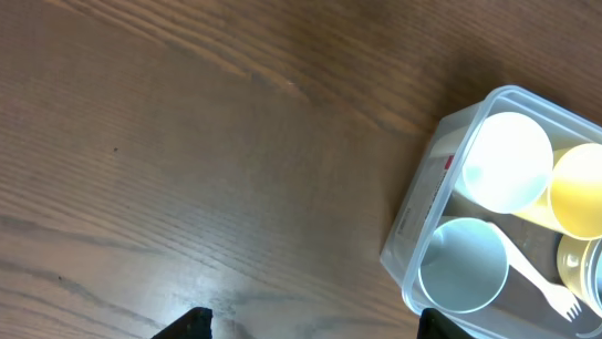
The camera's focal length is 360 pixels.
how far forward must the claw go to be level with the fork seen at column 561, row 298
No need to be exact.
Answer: approximately 9 inches
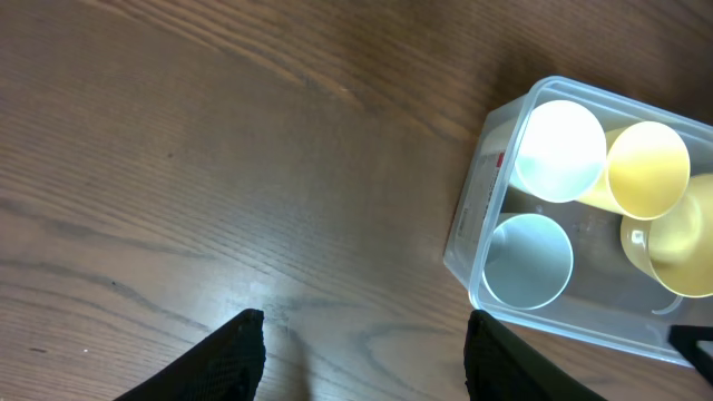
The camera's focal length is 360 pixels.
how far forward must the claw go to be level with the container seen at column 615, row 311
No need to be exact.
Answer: approximately 9 inches
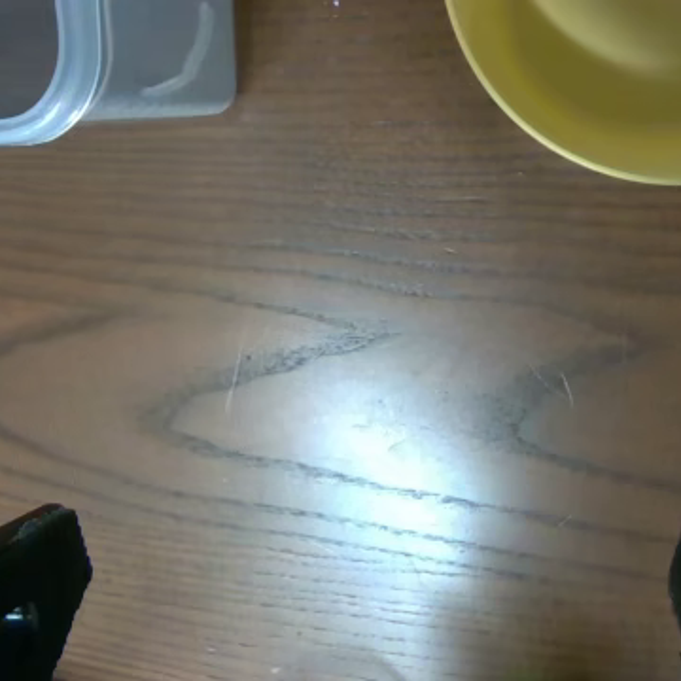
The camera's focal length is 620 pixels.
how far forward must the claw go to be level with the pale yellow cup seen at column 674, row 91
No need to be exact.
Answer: approximately 5 inches
